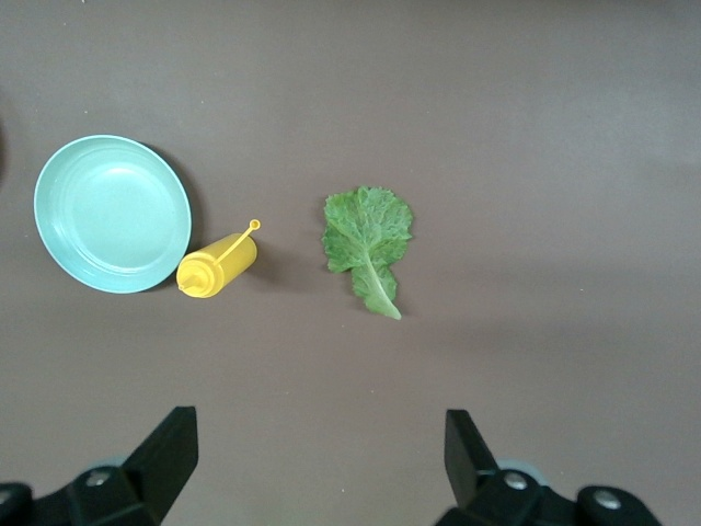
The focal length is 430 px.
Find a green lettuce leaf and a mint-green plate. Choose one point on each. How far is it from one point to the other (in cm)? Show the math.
Green lettuce leaf: pixel (368, 236), depth ≈ 53.0 cm
Mint-green plate: pixel (110, 214), depth ≈ 54.6 cm
Offset in the image plane ≈ 33.6 cm
Depth offset = 54.6 − 53.0 = 1.6 cm
Straight-line distance = √(offset in the image plane² + depth offset²) = √(33.6² + 1.6²) = 33.6 cm
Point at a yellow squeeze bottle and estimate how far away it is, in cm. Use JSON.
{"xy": [218, 265], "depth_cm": 41.8}
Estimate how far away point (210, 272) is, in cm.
40.9
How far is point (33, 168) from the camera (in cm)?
54.1
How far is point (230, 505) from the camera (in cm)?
64.1
